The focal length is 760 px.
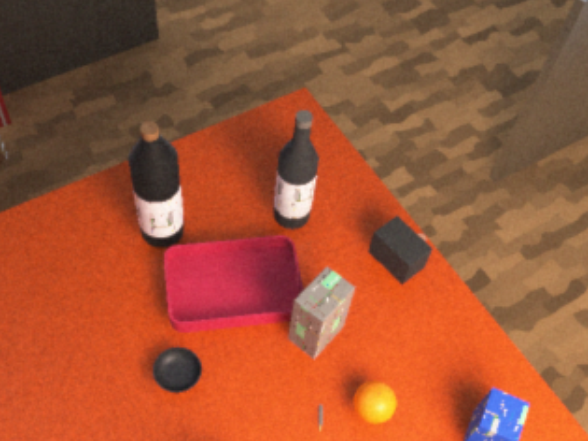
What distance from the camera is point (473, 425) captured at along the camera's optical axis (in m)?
1.308

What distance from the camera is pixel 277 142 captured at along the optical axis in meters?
1.691

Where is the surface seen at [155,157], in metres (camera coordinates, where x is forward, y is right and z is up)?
(1.309, -0.238, 0.107)

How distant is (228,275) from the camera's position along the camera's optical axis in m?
1.488

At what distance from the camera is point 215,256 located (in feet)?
4.955

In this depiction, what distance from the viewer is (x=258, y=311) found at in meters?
1.450

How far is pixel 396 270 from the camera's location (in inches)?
58.87

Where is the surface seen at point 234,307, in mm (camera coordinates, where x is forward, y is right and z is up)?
(1450, -115, -168)

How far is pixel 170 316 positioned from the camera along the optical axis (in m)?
1.393

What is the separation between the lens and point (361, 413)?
1309 millimetres

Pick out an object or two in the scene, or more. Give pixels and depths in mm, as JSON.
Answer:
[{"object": "box", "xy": [495, 425], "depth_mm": 1242}]
